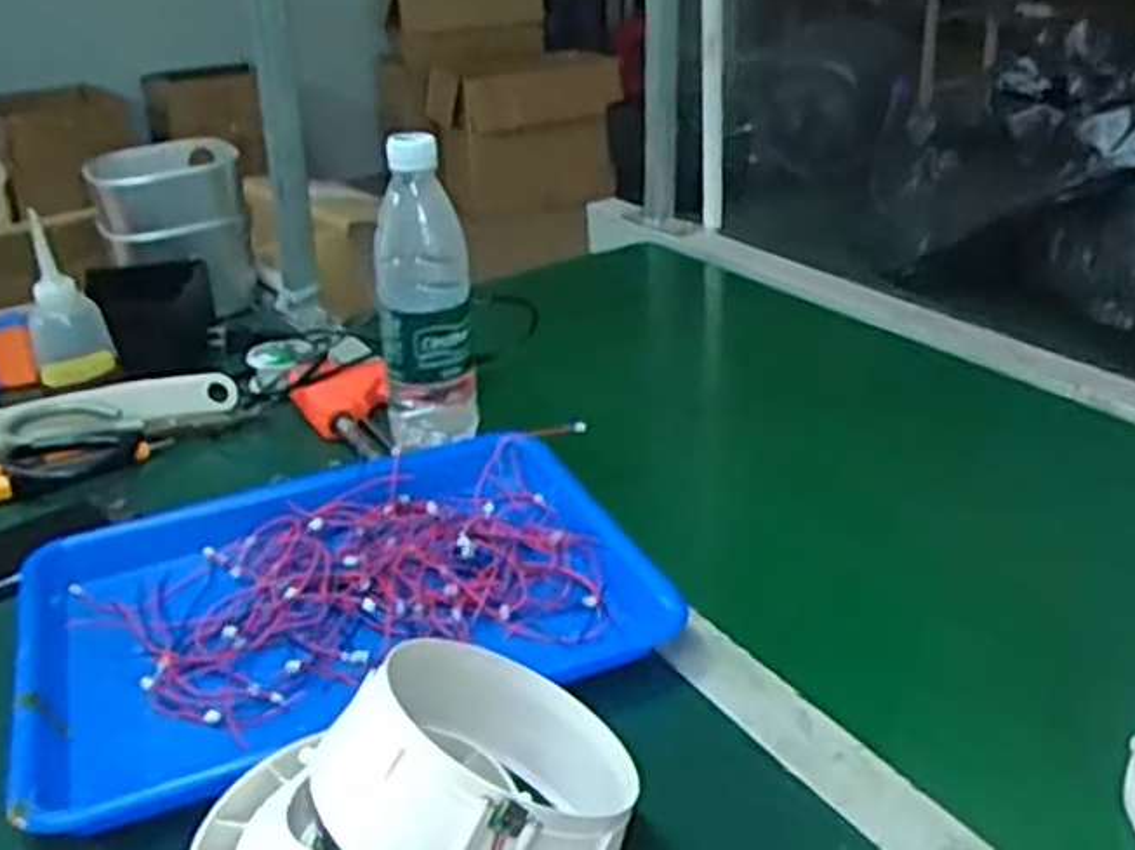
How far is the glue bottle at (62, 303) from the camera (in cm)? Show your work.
Edges: (30, 209), (88, 383)
Physical size ≈ 14.5 cm
Apparent size = √((88 − 30)² + (383 − 209)²) = 183 px
Focal length ≈ 1090 px
Distance from the camera = focal length × physical size / apparent size = 1090 × 14.5 / 183 = 86.4 cm
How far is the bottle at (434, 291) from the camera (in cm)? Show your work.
Edges: (411, 131), (434, 446)
Physical size ≈ 22.1 cm
Apparent size = √((434 − 411)² + (446 − 131)²) = 316 px
Distance from the camera = focal length × physical size / apparent size = 1090 × 22.1 / 316 = 76.2 cm
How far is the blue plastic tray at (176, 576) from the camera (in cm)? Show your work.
Edges: (3, 804), (683, 597)
Physical size ≈ 40.8 cm
Apparent size = √((683 − 3)² + (804 − 597)²) = 711 px
Distance from the camera = focal length × physical size / apparent size = 1090 × 40.8 / 711 = 62.5 cm
